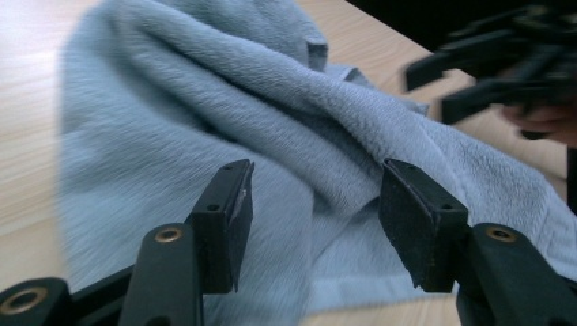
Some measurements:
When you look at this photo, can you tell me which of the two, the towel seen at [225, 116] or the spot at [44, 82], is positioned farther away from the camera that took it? Of the two, the towel seen at [225, 116] and the spot at [44, 82], the farther is the spot at [44, 82].
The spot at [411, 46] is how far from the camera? The range from the camera to the spot at [411, 46] is 18.9 inches.
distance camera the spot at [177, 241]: The camera sees the spot at [177, 241] at a depth of 2.5 inches.
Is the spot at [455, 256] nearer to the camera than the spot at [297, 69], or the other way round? Comparing the spot at [297, 69] and the spot at [455, 256], the smaller distance from the camera belongs to the spot at [455, 256].
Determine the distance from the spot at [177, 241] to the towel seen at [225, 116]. The spot at [177, 241] and the towel seen at [225, 116] sit about 4.7 inches from each other.
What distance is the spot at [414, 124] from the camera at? The camera's distance to the spot at [414, 124] comes out to 7.1 inches.
